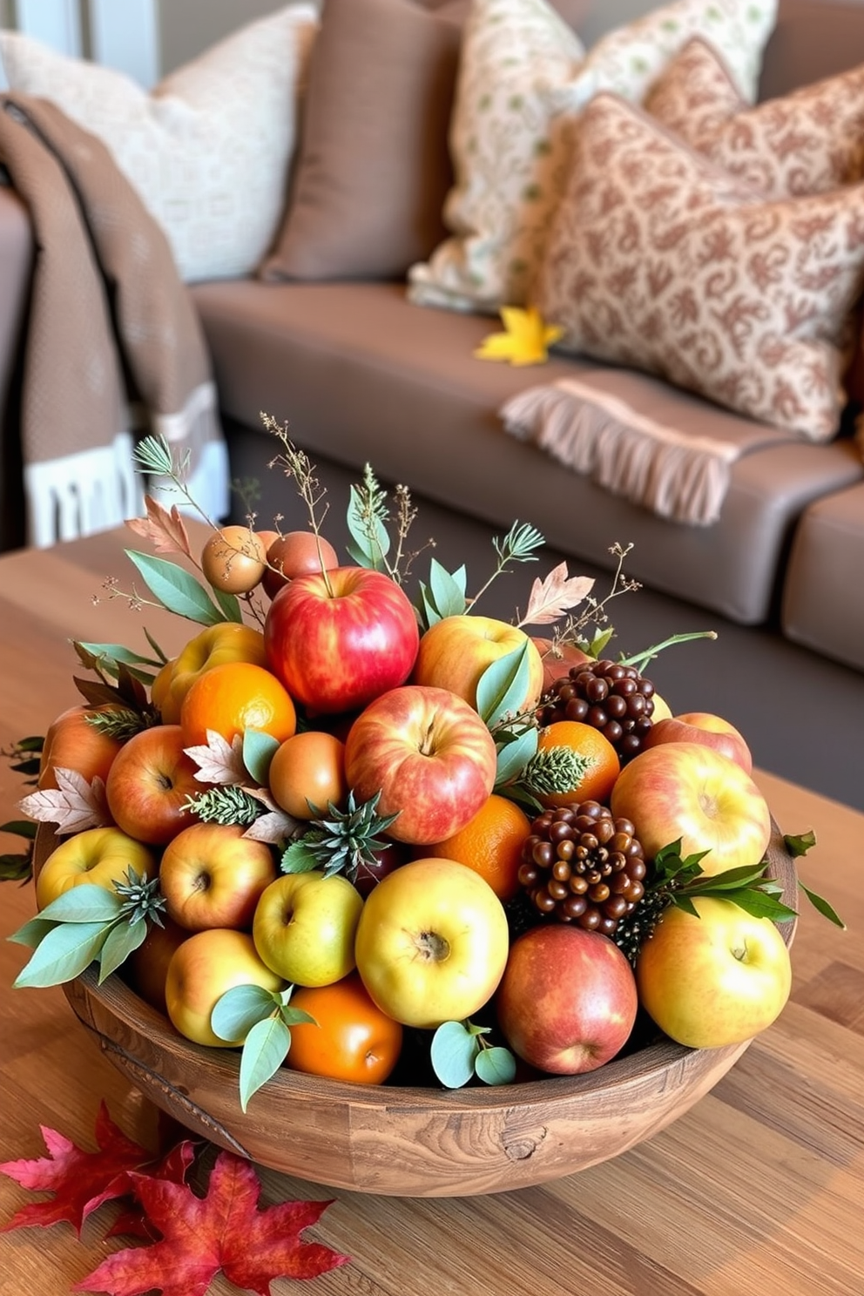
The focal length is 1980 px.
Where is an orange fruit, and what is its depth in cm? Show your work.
Pixel: (236, 704)
Edge pixels: (180, 708), (292, 701)
Span in the image = sqrt((292 - 180)^2 + (708 - 701)^2) = 112 px
Physical span: about 5.9 cm
Distance from the camera = focal length * physical span / span in the image = 1980 * 5.9 / 112 = 104.3 cm
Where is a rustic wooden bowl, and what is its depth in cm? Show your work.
Pixel: (407, 1115)
Edge pixels: (101, 1048), (686, 1110)
Span in the image = sqrt((686 - 101)^2 + (1110 - 1048)^2) = 588 px
Physical span: about 29.1 cm
Distance from the camera = focal length * physical span / span in the image = 1980 * 29.1 / 588 = 98.0 cm
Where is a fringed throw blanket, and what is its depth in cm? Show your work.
Pixel: (635, 448)
Edge pixels: (502, 407), (728, 477)
Span in the image = sqrt((728 - 502)^2 + (477 - 407)^2) = 237 px
Physical span: about 26.0 cm
Distance from the camera = focal length * physical span / span in the image = 1980 * 26.0 / 237 = 217.2 cm
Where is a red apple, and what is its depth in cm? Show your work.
Pixel: (693, 805)
Edge pixels: (621, 772), (768, 839)
Span in the image = sqrt((768 - 621)^2 + (839 - 772)^2) = 162 px
Physical span: about 8.7 cm
Distance from the camera = focal length * physical span / span in the image = 1980 * 8.7 / 162 = 106.3 cm
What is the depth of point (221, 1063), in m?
0.974
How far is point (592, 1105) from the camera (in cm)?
96.7
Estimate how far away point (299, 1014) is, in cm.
98.0
